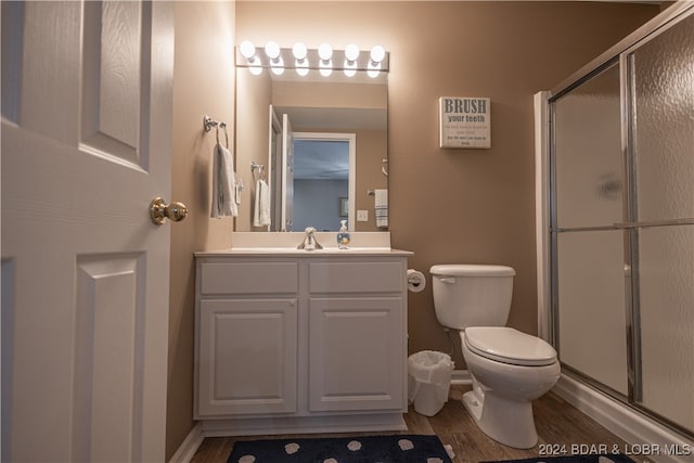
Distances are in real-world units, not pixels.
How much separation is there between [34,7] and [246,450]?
5.06ft

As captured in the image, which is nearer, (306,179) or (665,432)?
(665,432)

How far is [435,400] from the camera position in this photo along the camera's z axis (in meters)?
1.61

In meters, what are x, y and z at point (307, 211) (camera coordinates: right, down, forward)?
(-0.25, -0.12, 2.00)

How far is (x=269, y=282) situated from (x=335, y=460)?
77 centimetres

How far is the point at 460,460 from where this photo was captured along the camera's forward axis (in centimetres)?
129

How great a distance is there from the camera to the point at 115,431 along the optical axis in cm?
58

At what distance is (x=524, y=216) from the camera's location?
2.05 meters

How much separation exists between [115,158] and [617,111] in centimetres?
216

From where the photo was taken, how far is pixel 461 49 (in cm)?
207

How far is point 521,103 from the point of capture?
208 centimetres

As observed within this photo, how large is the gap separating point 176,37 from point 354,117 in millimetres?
1080

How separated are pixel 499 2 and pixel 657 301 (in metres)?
1.98

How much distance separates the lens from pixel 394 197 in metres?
2.03

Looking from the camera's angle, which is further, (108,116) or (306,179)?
(306,179)

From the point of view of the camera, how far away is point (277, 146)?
201 cm

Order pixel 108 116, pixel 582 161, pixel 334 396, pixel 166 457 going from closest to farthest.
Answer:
pixel 108 116 < pixel 166 457 < pixel 334 396 < pixel 582 161

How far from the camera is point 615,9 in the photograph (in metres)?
2.13

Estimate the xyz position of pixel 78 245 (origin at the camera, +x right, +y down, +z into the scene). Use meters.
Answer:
(-0.40, 0.02, 0.47)

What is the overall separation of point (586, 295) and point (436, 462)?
1.30 meters

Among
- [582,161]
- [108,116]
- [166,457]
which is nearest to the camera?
[108,116]

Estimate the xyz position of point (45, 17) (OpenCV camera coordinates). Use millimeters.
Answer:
(-400, -283, 419)

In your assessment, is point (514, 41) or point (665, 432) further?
point (514, 41)
